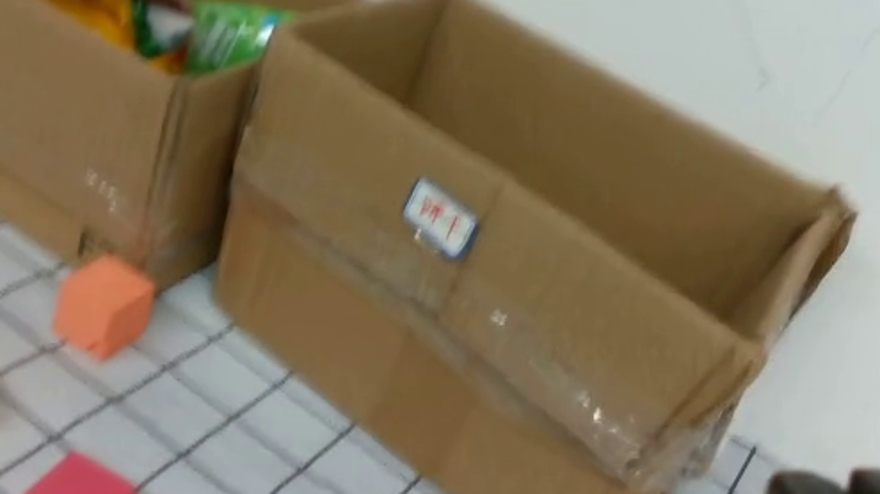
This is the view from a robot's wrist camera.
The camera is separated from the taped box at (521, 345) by 20 in.
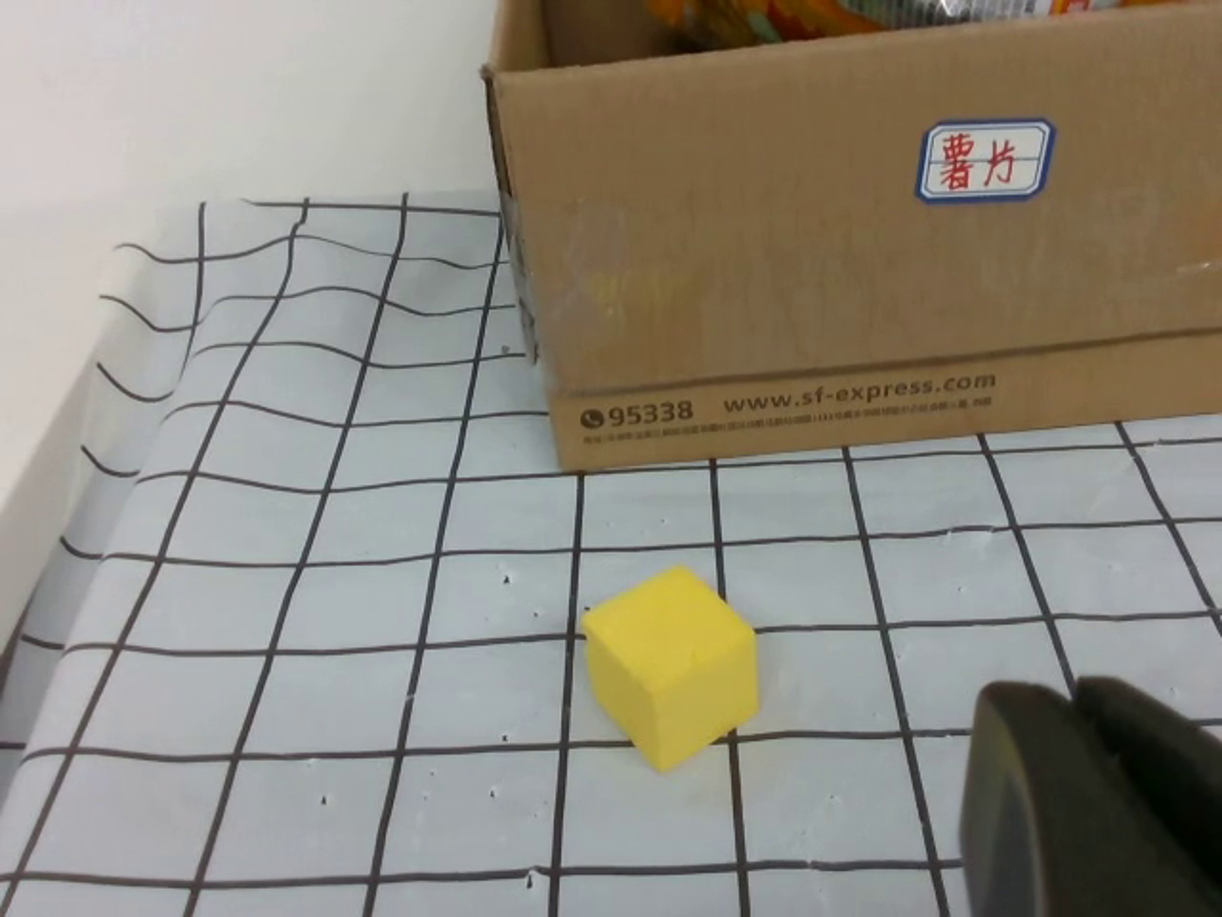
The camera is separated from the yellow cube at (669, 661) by 12 in.
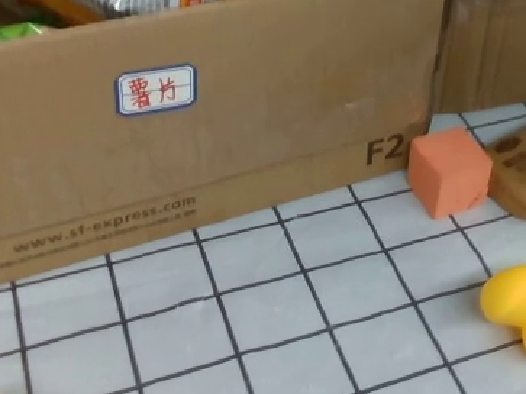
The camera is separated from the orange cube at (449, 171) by 20 in.
